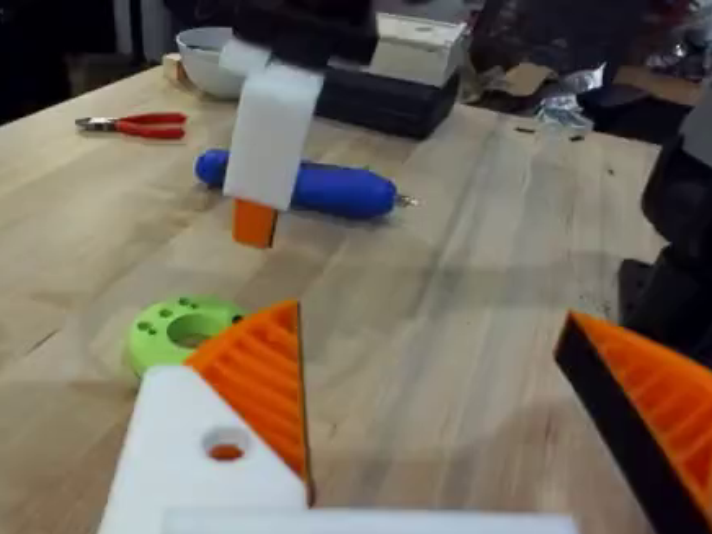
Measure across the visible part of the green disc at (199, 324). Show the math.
True size ≈ 8.2 cm
Edge pixels: (128, 346), (242, 311)
Size in pixels = √((242 − 128)² + (346 − 311)²) = 119 px
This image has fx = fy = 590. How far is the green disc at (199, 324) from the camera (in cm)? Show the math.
Depth = focal length × true size / size in pixels = 590 × 8.2 / 119 = 40.7 cm
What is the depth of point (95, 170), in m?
0.63
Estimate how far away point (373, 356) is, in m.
0.42
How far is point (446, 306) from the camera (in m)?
0.48
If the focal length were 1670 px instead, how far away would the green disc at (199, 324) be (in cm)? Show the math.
Depth = focal length × true size / size in pixels = 1670 × 8.2 / 119 = 115.1 cm
